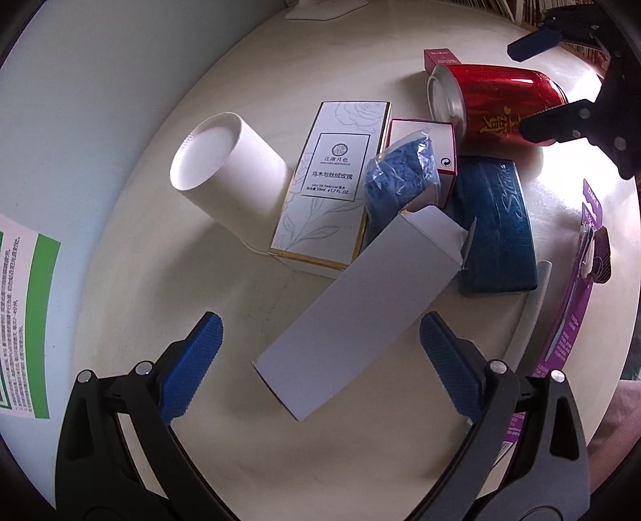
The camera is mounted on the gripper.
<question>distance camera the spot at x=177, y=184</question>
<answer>~108 mm</answer>
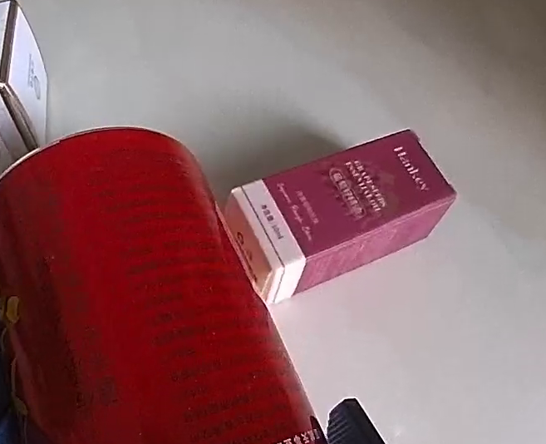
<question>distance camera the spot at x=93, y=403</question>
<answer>~80 mm</answer>
